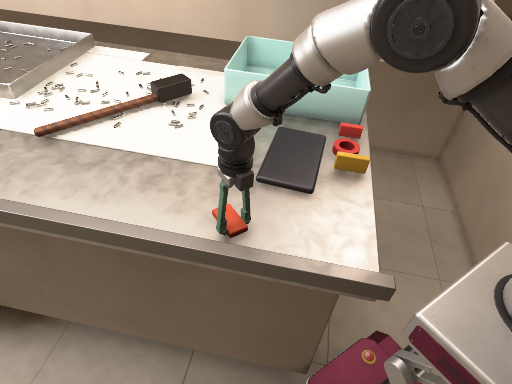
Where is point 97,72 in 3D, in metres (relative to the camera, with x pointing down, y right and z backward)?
(-0.464, -0.615, -1.362)

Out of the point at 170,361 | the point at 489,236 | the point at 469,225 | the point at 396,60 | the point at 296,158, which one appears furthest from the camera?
the point at 469,225

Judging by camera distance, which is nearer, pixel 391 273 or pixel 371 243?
pixel 371 243

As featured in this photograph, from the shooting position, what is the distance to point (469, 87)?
0.38m

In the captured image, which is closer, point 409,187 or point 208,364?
point 208,364

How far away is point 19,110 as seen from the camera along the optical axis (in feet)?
3.69

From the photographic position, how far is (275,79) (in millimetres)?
515

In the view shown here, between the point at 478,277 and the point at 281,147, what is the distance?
59.9 cm

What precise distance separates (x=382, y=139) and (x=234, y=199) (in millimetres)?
1964

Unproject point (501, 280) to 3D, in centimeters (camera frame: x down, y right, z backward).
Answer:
(15.5, 42.9, -61.3)

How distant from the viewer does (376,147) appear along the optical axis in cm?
260.5

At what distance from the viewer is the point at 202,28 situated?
1713 millimetres

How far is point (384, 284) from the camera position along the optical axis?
2.235 ft

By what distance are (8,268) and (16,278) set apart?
56 mm

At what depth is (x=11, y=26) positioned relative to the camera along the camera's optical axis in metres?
1.56

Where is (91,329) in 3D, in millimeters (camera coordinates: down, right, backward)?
(580, -694, -1482)

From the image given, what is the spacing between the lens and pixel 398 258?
1.87 metres

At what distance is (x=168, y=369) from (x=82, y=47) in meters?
1.36

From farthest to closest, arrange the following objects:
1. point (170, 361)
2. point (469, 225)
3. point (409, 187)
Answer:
point (409, 187)
point (469, 225)
point (170, 361)

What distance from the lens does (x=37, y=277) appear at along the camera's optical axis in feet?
3.79

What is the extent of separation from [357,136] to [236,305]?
2.108 ft

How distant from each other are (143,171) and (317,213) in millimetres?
478

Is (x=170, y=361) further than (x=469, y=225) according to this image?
No
